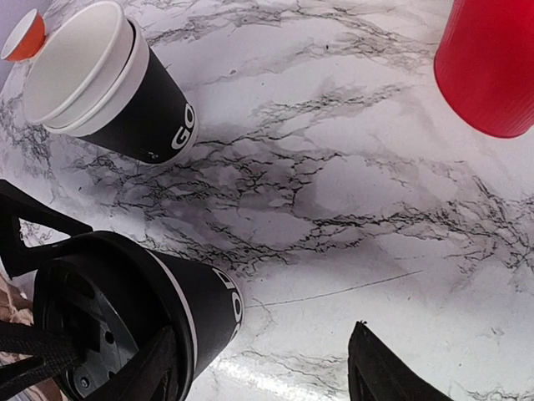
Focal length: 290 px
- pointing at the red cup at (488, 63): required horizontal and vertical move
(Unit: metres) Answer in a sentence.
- For the TCP to aim directly at the red cup at (488, 63), the required in-plane correction is 0.137 metres right and 0.107 metres up.
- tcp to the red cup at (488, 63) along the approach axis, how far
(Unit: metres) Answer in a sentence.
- Looking down the gripper's axis, the fingertips are behind the red cup at (488, 63) by 0.083 metres.
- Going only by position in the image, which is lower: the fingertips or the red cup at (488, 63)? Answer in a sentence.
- The fingertips are lower in the image.
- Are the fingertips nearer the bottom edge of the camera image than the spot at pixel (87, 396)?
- No.
